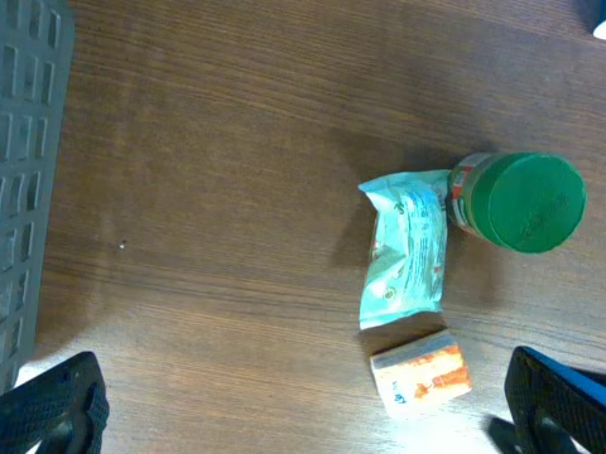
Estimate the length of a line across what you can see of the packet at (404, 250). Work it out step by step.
True size: about 11.3 cm
Opposite edges: (404, 173), (404, 317)
Size in the image = 317 - 173 = 144 px
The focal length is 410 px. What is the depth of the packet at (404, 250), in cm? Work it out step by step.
Depth = focal length * true size / size in the image = 410 * 11.3 / 144 = 32.2 cm
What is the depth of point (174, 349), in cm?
36.0
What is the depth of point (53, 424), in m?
0.079
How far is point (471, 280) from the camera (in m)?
0.362
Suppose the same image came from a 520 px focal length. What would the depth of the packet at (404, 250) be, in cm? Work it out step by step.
Depth = focal length * true size / size in the image = 520 * 11.3 / 144 = 40.8 cm
